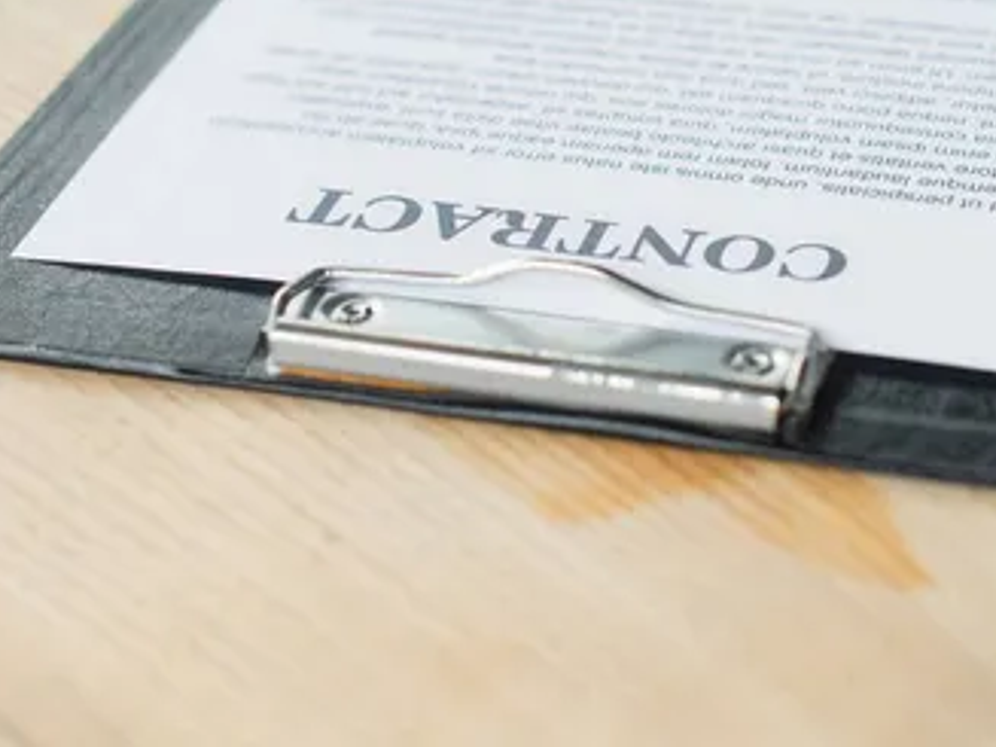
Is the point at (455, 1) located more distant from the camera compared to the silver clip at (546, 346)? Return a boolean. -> true
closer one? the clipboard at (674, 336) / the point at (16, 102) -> the clipboard at (674, 336)
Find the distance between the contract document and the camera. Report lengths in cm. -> 61 cm
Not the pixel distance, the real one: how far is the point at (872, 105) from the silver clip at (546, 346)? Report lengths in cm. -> 9 cm
